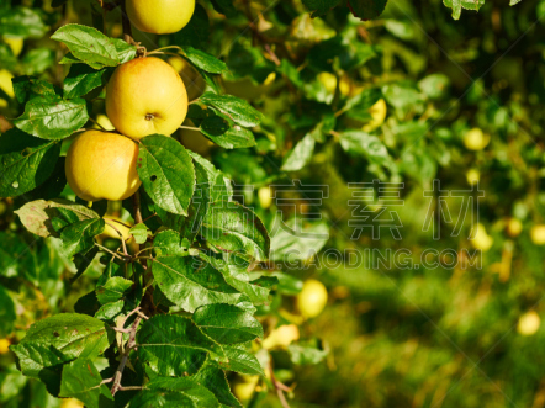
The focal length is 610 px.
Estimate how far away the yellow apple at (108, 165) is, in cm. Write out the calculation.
Edges: (65, 165), (136, 165)
Actual size: about 7.7 cm
Size in pixels = 136 - 65 = 71 px
Distance from the camera = focal length * actual size / size in pixels = 610 * 7.7 / 71 = 66.2 cm
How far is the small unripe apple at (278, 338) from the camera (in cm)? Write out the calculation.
Edges: (262, 344), (298, 330)
Actual size: about 7.5 cm
Size in pixels = sqrt((298 - 262)^2 + (344 - 330)^2) = 39 px
Distance from the camera = focal length * actual size / size in pixels = 610 * 7.5 / 39 = 117.3 cm
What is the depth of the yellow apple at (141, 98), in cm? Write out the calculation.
Edges: (139, 57), (139, 139)
Actual size: about 9.0 cm
Size in pixels = 139 - 57 = 82 px
Distance from the camera = focal length * actual size / size in pixels = 610 * 9.0 / 82 = 67.0 cm
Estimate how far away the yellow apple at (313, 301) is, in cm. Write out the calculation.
Edges: (311, 278), (311, 318)
Actual size: about 8.4 cm
Size in pixels = 318 - 278 = 40 px
Distance from the camera = focal length * actual size / size in pixels = 610 * 8.4 / 40 = 128.1 cm
